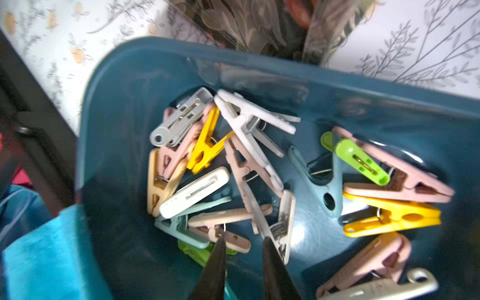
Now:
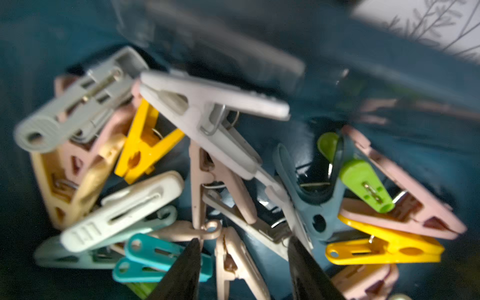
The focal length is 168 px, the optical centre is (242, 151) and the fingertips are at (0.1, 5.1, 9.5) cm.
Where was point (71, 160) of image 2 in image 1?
[163, 158]
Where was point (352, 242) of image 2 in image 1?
[366, 220]
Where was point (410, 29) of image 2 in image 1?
[380, 61]
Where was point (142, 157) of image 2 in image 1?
[204, 155]
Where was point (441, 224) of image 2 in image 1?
[430, 189]
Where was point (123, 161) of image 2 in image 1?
[192, 158]
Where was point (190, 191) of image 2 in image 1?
[233, 182]
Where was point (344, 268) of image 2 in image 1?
[364, 247]
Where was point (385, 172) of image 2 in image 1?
[369, 153]
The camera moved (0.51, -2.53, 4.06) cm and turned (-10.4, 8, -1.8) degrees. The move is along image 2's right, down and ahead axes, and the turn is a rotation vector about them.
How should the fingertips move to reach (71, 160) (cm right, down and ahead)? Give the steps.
In image 1: (163, 158)
Lens distortion: small
Corrected for the turn = (163, 158) rotated by (10.4, -8, 1.8) degrees = (131, 123)
Parallax in x = 131 - 71 = 60 px
Pixels from centre = 131 - 242 = -111 px
Depth = (focal length × move right - pixels from centre × move ahead) / parallax = (168 × 0.51 - (-111) × 4.06) / 60 = (85.68 - (-450.66)) / 60 = 536.34 / 60 = 8.9 cm
Right of the camera = (x - centre x) × depth / focal length = (71 - 242) × 8.9 / 168 = -9.1 cm
Down from the camera = (y - centre y) × depth / focal length = (160 - 151) × 8.9 / 168 = 0.5 cm
From the fingertips = (right, down, depth) - fingertips = (-9.1, 0.5, 8.9) - (0.1, 5.1, 9.5) = (-9.2, -4.6, -0.6) cm
Between the fingers? no
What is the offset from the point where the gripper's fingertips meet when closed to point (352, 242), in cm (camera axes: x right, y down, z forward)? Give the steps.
In image 1: (366, 220)
Lens distortion: small
Corrected for the turn = (366, 220) rotated by (10.4, -8, 1.8) degrees = (326, 185)
Parallax in y = 185 - 242 = -57 px
Pixels from centre = 185 - 151 = 34 px
Depth = (focal length × move down - pixels from centre × move ahead) / parallax = (168 × (-2.53) - 34 × 4.06) / (-57) = (-425.04 - 138.04) / (-57) = -563.08 / (-57) = 9.9 cm
Right of the camera ≈ 6.5 cm
Down from the camera ≈ 5.0 cm
From the fingertips = (right, down, depth) - fingertips = (6.5, 5.0, 9.9) - (0.1, 5.1, 9.5) = (6.4, -0.1, 0.4) cm
Between the fingers? no
